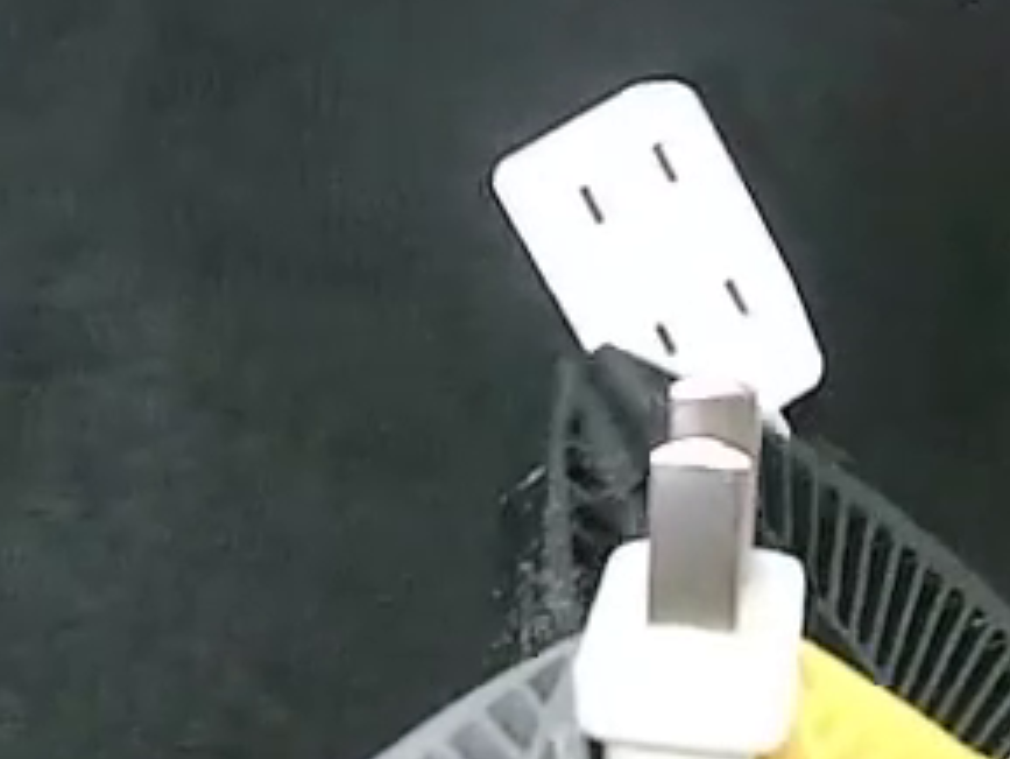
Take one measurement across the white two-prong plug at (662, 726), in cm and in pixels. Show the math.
Actual size ≈ 1.5 cm
Edge pixels: (579, 718), (780, 738)
Size in the image = √((780 − 579)² + (738 − 718)²) = 202 px
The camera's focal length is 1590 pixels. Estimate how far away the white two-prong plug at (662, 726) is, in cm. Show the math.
Distance = focal length × actual size ÷ size in the image = 1590 × 1.5 ÷ 202 = 11.8 cm
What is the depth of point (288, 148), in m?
0.232
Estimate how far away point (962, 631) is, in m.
0.174
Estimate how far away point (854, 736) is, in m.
0.115
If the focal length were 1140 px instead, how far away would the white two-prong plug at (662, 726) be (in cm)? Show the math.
Distance = focal length × actual size ÷ size in the image = 1140 × 1.5 ÷ 202 = 8.5 cm
